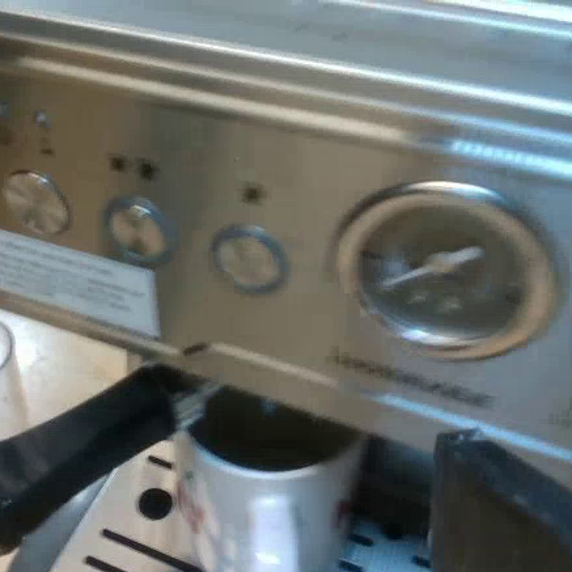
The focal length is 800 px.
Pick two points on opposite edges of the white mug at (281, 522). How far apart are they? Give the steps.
True size ≈ 7.3 cm
Opposite edges: (177, 495), (340, 538)
Size in pixels = √((340 - 177)² + (538 - 495)²) = 169 px
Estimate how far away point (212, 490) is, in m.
0.309
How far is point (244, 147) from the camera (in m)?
0.170
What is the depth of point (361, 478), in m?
0.397
